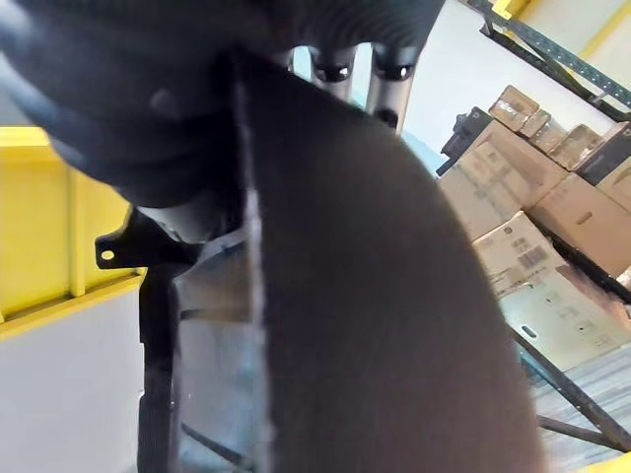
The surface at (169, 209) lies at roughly 8.5 cm from the camera.
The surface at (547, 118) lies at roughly 118.4 cm from the camera.
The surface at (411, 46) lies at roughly 8.1 cm from the camera.
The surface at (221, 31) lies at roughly 5.2 cm from the camera.
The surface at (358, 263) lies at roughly 4.6 cm from the camera.
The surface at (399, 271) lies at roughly 4.8 cm from the camera.
